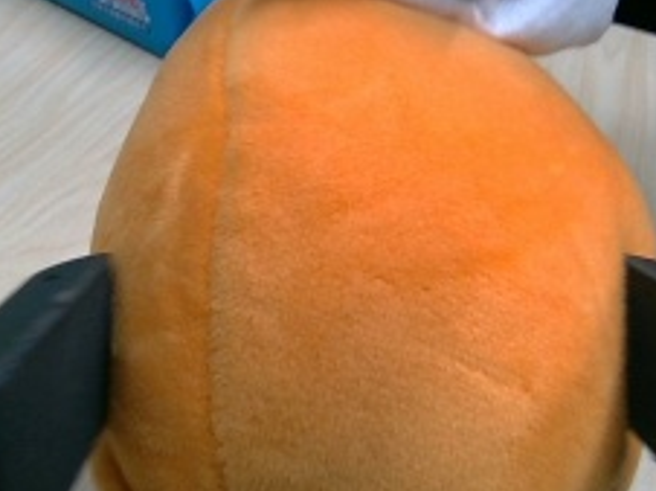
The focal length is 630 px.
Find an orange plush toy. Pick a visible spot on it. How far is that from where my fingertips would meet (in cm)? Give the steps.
Where the fingertips would meet: pixel (362, 283), depth: about 11.2 cm
Orange plush toy: pixel (375, 222), depth: about 7.6 cm
Ahead = object depth - fingertip depth = 7.6 - 11.2 = -3.6 cm
Right of the fingertips: about -0.2 cm
Down from the fingertips: about -1.0 cm
Total distance = sqrt(ahead^2 + right^2 + down^2) = sqrt((-3.6)^2 + (-0.2)^2 + (-1.0)^2) = 3.7 cm
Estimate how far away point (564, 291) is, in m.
0.080
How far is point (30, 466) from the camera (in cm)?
6.5
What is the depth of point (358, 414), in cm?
7.2
